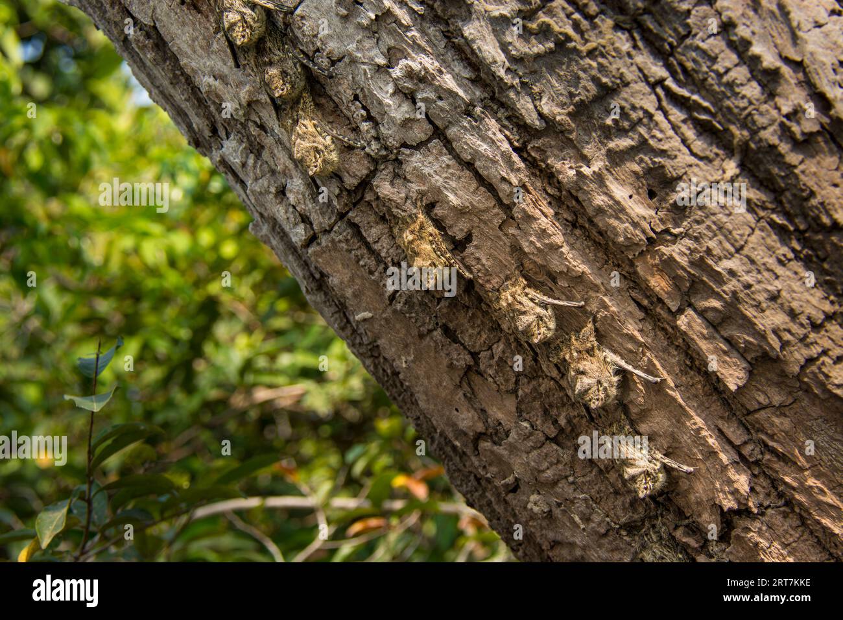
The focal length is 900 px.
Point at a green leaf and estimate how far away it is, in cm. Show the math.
Position in the image: (201, 496)
Edges: (165, 504), (238, 491)
Size in the image = √((238 − 165)² + (504 − 491)²) = 74 px
True size ≈ 7.3 cm
Depth = focal length × true size / size in the image = 900 × 7.3 / 74 = 88.8 cm
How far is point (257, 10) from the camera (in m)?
0.64
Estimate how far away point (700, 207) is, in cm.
61.9
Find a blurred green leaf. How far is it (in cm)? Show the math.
Position in the image: (247, 469)
Edges: (214, 483), (277, 454)
Size in the image = √((277 − 214)² + (483 − 454)²) = 69 px
True size ≈ 7.1 cm
Depth = focal length × true size / size in the image = 900 × 7.1 / 69 = 92.6 cm
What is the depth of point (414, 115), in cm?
63.9
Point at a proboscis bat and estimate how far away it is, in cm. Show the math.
Position in the image: (593, 369)
Edges: (562, 340), (618, 392)
Size in the image = √((618 − 562)² + (392 − 340)²) = 76 px
True size ≈ 5.6 cm
Depth = focal length × true size / size in the image = 900 × 5.6 / 76 = 66.3 cm
